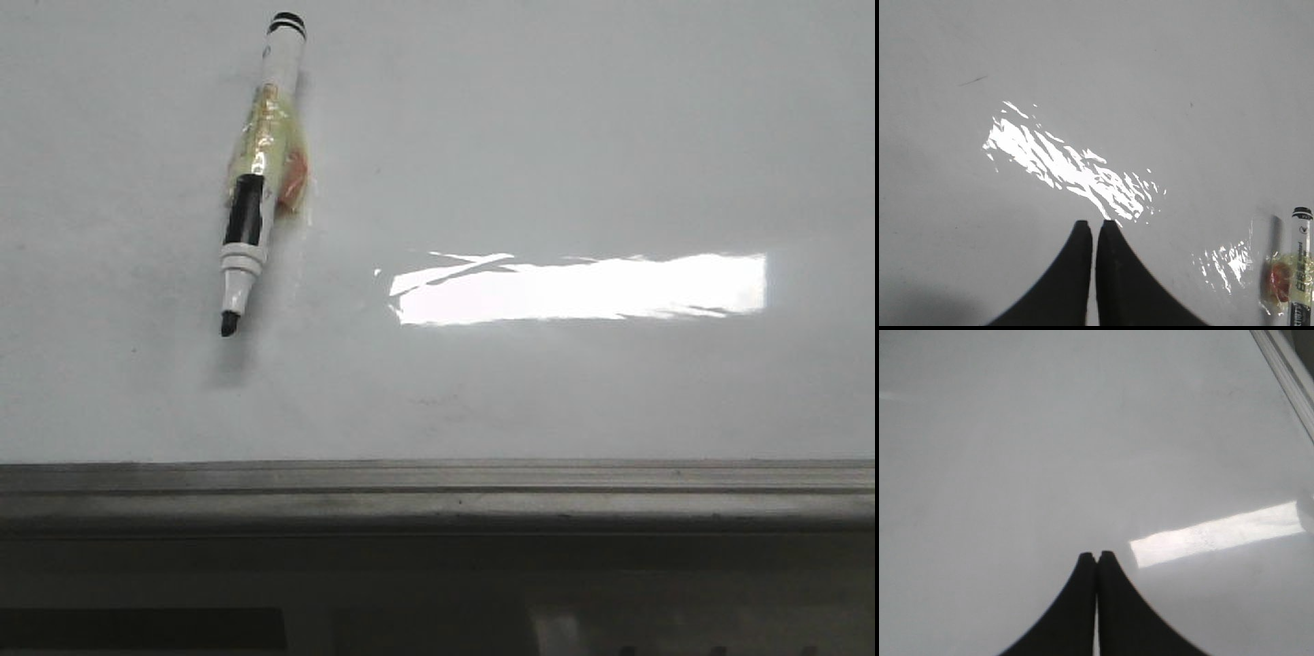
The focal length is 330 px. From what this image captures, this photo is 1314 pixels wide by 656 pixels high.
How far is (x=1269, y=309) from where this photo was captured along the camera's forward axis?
0.273 m

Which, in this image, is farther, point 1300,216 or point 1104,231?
point 1300,216

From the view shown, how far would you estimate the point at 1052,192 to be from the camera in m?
0.213

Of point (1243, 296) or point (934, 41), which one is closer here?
point (934, 41)

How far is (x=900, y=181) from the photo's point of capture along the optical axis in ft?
0.575

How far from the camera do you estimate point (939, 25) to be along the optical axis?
20.7 centimetres

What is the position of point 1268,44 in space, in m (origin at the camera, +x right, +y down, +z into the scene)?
(0.187, -0.115, 0.369)

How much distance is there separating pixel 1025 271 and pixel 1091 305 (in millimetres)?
48

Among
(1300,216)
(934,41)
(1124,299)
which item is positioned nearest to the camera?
(1124,299)

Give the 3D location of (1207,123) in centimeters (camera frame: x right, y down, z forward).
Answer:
(9.7, -2.3, 29.4)

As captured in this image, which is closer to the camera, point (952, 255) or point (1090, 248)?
point (1090, 248)

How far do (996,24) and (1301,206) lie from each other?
1.033ft

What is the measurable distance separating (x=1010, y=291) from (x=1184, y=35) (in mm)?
255

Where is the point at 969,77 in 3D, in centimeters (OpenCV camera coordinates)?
(-7.8, -4.4, 20.7)

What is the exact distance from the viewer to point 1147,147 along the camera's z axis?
0.258 m

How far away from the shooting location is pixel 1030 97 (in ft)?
0.730

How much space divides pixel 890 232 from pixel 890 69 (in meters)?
0.089

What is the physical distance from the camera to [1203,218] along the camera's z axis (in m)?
0.265

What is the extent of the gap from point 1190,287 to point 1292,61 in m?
0.287

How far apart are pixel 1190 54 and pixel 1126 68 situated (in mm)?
75

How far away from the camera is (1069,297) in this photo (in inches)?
2.75

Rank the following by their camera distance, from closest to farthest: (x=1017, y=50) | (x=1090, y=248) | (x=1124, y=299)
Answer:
(x=1124, y=299) < (x=1090, y=248) < (x=1017, y=50)

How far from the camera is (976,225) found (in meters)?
0.187
